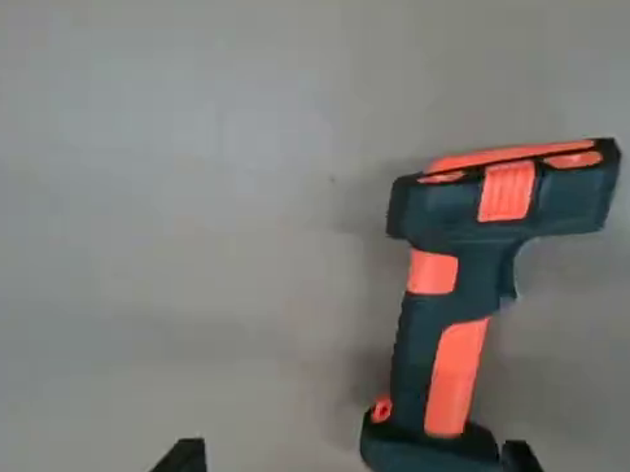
<question>Check: the orange-and-black scanner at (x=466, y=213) lies to the left of the end effector?</question>
<answer>No.</answer>
<question>How far in the gripper's pointing direction does the orange-and-black scanner lie beyond the fingertips?</question>
<answer>2.7 inches.</answer>
